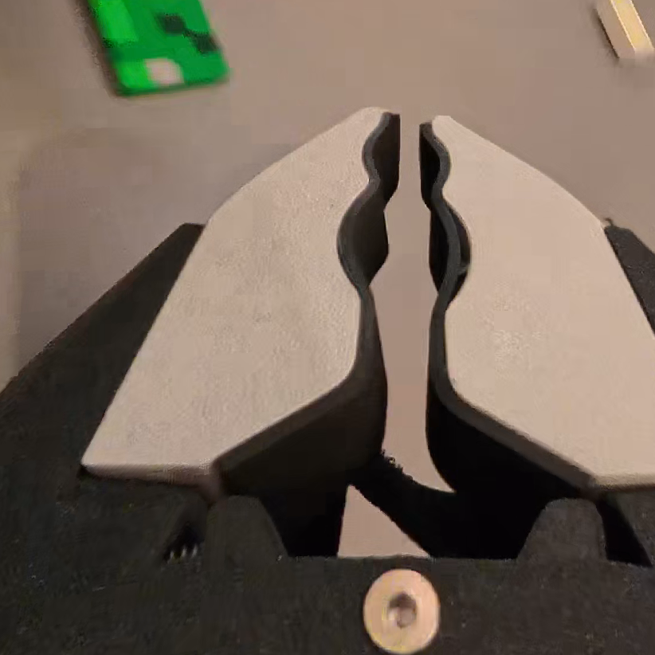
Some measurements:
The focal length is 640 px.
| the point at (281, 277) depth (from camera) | 8.8 cm |
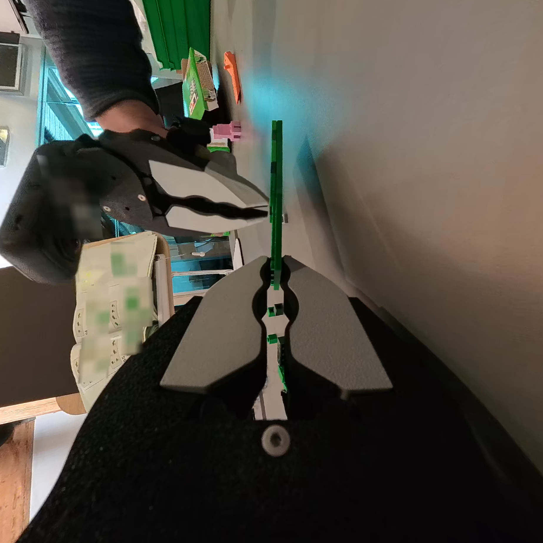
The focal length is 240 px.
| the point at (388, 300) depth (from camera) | 9.6 cm |
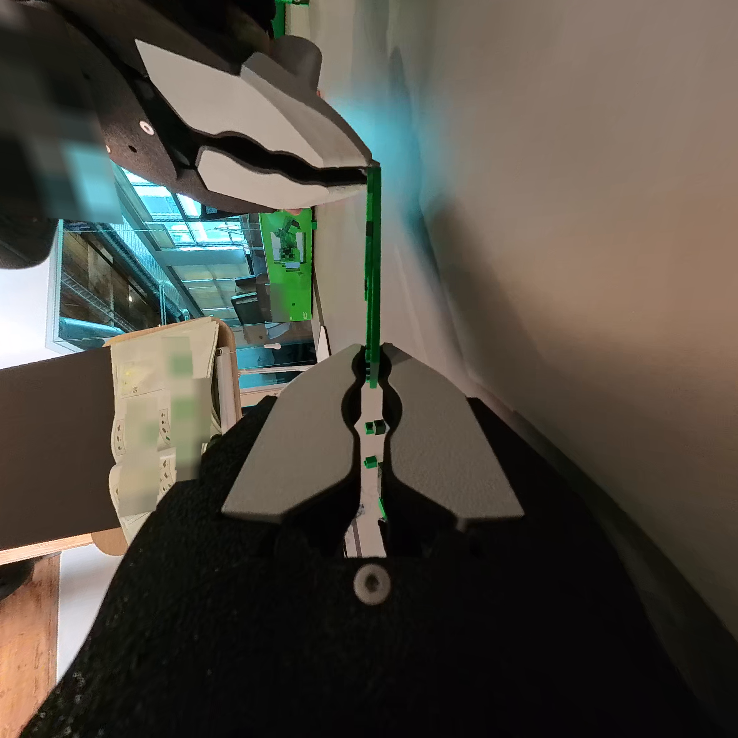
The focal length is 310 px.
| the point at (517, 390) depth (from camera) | 9.9 cm |
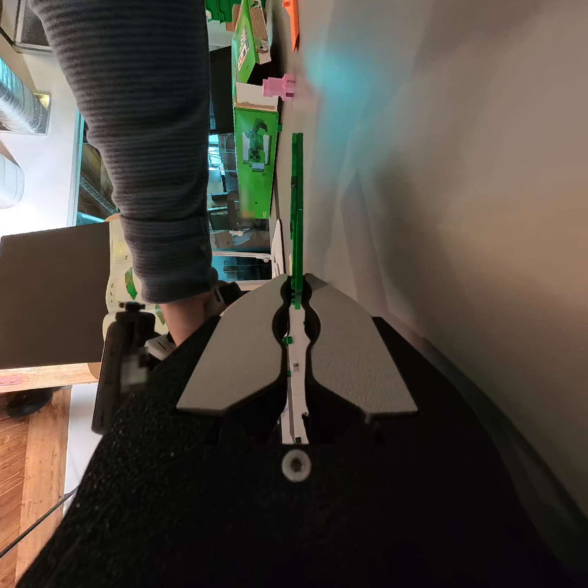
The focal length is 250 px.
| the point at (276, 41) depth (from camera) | 42.3 cm |
